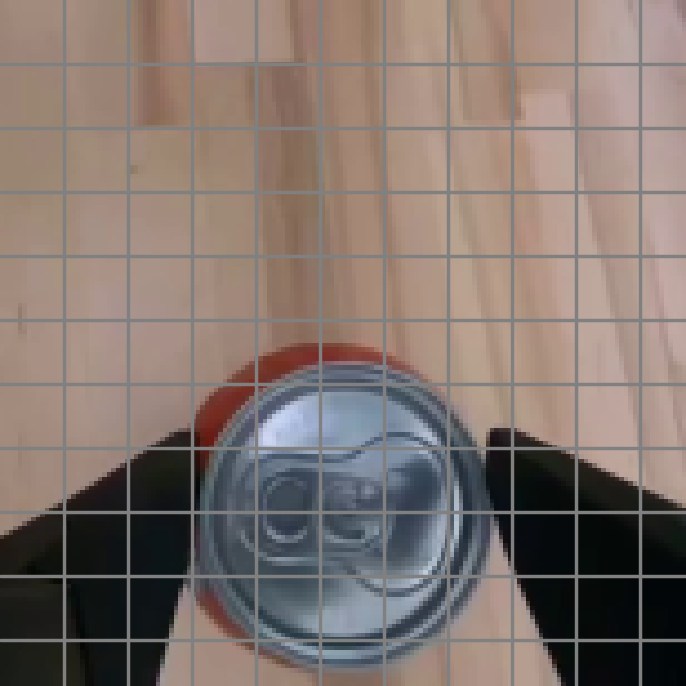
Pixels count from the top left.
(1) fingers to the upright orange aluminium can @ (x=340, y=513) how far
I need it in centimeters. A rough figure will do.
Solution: 1 centimeter
